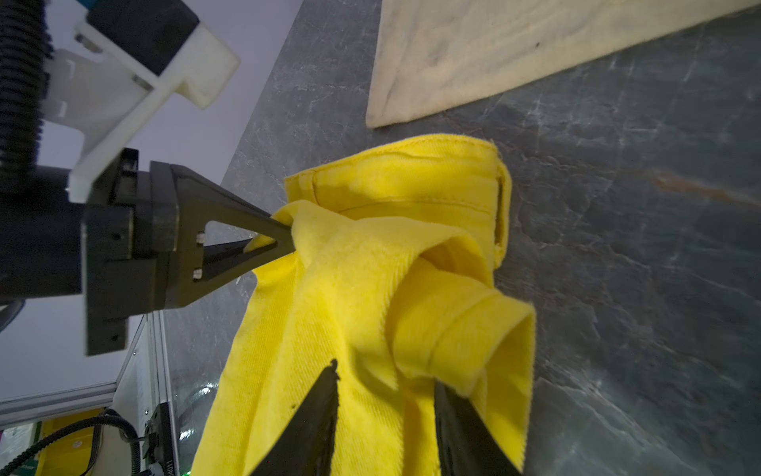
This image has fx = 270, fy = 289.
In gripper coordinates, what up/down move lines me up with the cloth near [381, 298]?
up 3.0 cm
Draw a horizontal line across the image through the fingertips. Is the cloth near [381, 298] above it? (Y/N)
Y
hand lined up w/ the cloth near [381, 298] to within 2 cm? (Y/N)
N
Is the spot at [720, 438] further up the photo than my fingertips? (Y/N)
N
